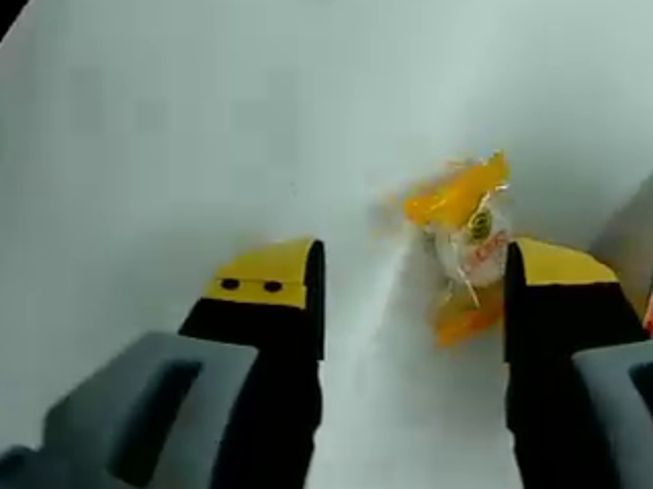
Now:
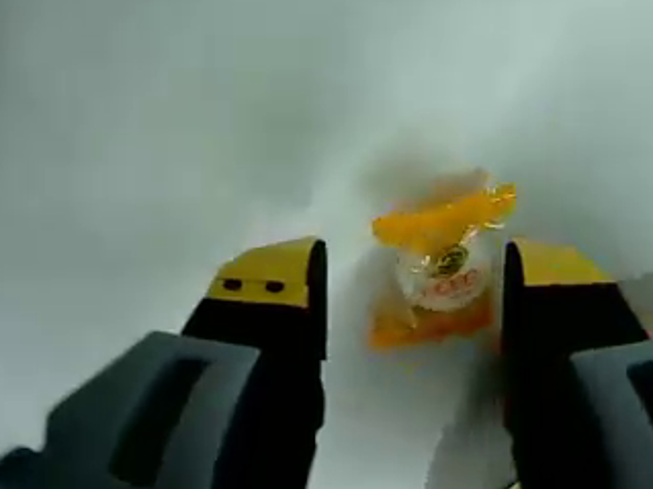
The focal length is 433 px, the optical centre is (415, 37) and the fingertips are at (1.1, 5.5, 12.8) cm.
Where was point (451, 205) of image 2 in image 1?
[463, 177]
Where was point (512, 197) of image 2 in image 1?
[505, 161]
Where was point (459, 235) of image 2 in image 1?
[478, 200]
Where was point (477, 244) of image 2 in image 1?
[495, 206]
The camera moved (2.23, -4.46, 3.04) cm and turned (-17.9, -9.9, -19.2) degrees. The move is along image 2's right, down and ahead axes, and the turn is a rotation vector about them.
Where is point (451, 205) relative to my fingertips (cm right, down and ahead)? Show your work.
Same point in image 1: (463, 177)
Lens distortion: small
Without the rotation = (463, 177) rotated by (17.9, 9.9, 19.2) degrees = (509, 61)
Parallax in y = 61 − 205 = -144 px
Pixels from centre = 61 − 37 = 24 px
Depth = (focal length × move down − pixels from centre × move ahead) / parallax = (433 × (-4.46) − 24 × 3.04) / (-144) = (-1931.18 − 72.96) / (-144) = -2004.14 / (-144) = 13.9 cm
Right of the camera ≈ 1.2 cm
Down from the camera ≈ 5.7 cm
Offset = (right, down, depth) − fingertips = (1.2, 5.7, 13.9) − (1.1, 5.5, 12.8) = (0.1, 0.2, 1.1) cm
Is that point where the fingertips would close? maybe
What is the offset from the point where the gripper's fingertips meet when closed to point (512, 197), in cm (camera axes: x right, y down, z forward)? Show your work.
Same point in image 1: (505, 161)
Lens distortion: small
Without the rotation = (505, 161) rotated by (17.9, 9.9, 19.2) degrees = (555, 62)
Parallax in y = 62 − 197 = -135 px
Pixels from centre = 62 − 37 = 25 px
Depth = (focal length × move down − pixels from centre × move ahead) / parallax = (433 × (-4.46) − 25 × 3.04) / (-135) = (-1931.18 − 76) / (-135) = -2007.18 / (-135) = 14.9 cm
Right of the camera ≈ 3.6 cm
Down from the camera ≈ 5.9 cm
Offset = (right, down, depth) − fingertips = (3.6, 5.9, 14.9) − (1.1, 5.5, 12.8) = (2.5, 0.4, 2.1) cm
Is that point where the fingertips would close? no
